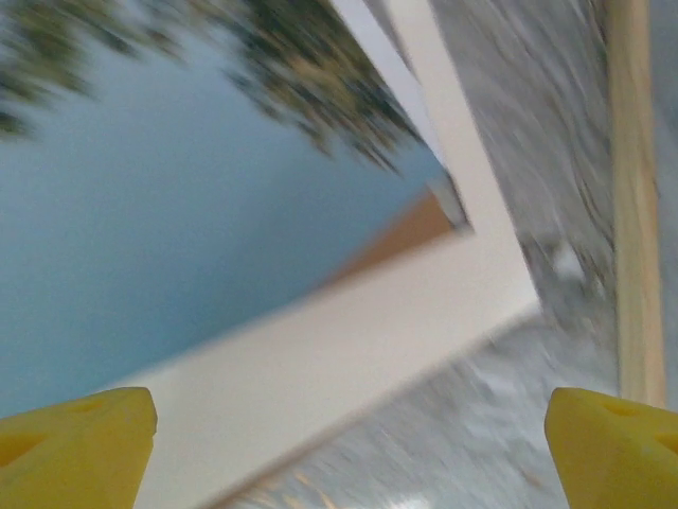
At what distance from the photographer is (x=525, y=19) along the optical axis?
0.229m

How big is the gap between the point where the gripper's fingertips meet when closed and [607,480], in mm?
50

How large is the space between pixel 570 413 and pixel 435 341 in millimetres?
103

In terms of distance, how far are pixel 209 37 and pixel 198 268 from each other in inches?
3.50

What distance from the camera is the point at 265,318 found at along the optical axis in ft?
0.518

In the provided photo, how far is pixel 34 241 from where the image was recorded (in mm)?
132

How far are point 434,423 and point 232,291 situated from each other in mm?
106

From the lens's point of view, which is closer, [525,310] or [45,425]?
[45,425]

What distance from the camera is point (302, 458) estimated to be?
0.159 m

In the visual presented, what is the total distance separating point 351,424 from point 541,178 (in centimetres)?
16.0

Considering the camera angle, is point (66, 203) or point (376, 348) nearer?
point (66, 203)

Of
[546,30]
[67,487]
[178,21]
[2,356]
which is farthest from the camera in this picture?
[546,30]

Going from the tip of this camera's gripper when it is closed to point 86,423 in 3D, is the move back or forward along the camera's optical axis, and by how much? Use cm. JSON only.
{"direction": "back", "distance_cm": 2.1}

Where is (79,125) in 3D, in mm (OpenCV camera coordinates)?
(-90, -44, 140)

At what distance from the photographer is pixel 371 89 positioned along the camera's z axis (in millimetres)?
184

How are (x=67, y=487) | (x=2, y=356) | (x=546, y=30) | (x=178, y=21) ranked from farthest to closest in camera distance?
(x=546, y=30) > (x=178, y=21) > (x=2, y=356) > (x=67, y=487)

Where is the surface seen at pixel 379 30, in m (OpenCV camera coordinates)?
(0.016, -0.103, 0.190)

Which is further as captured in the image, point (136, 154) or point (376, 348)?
point (376, 348)

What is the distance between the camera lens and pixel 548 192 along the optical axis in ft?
0.732

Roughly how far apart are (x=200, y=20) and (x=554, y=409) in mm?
174

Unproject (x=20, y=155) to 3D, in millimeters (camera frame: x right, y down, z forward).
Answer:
(-104, -32, 133)

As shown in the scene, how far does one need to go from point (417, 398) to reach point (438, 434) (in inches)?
0.77

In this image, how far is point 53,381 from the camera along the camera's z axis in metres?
0.131

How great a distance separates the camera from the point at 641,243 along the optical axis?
0.229 meters

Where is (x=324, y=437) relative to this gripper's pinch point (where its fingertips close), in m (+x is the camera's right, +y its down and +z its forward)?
(-0.009, 0.037, 0.070)

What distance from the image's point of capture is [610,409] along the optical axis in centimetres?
7.7

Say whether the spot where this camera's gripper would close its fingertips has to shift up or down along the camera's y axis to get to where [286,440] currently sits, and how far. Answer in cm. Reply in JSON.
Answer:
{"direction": "down", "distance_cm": 3.5}
